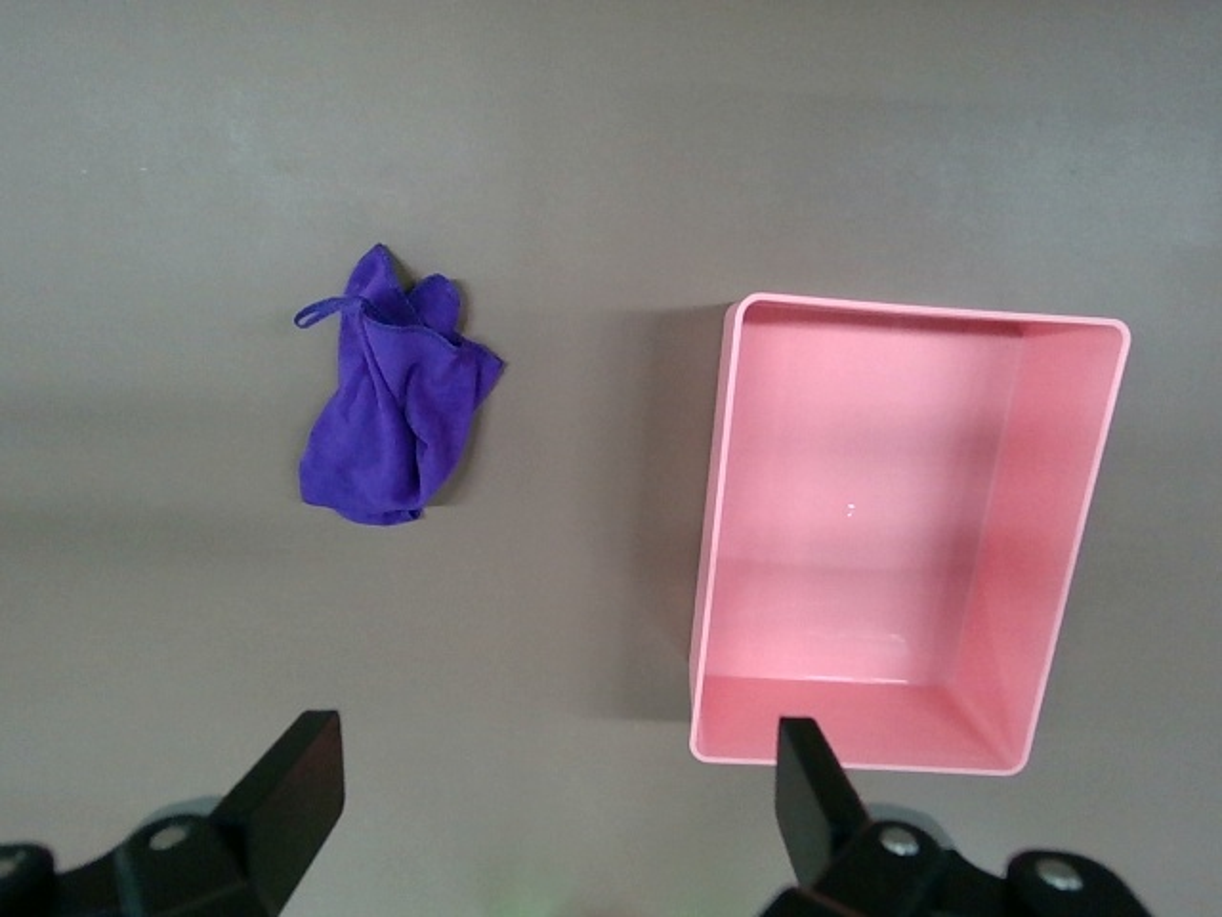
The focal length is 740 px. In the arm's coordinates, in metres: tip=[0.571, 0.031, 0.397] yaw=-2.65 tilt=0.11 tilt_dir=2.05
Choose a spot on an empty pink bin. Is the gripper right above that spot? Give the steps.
Empty pink bin: pixel (711, 516)
Where the gripper would land: (596, 418)
Gap right in the picture ≈ 0.081 m
Gap up in the picture ≈ -0.061 m
Picture right, in the arm's axes = (cos(yaw), sin(yaw)) = (cos(-2.65), sin(-2.65)) = (-0.882, -0.472)
Picture up, in the arm's axes = (-sin(yaw), cos(yaw)) = (0.472, -0.882)
Move = gap right * picture right + gap up * picture up = 0.081 * (-0.882, -0.472) + (-0.061) * (0.472, -0.882) = (-0.100, 0.016) m
Goal = tip + move = (0.571, 0.031) + (-0.100, 0.016) = (0.471, 0.047) m
Length of the move = sqrt((-0.100)^2 + 0.016^2) = 0.101 m
Lined up (within 0.02 m)? 0.101 >= 0.02, so no
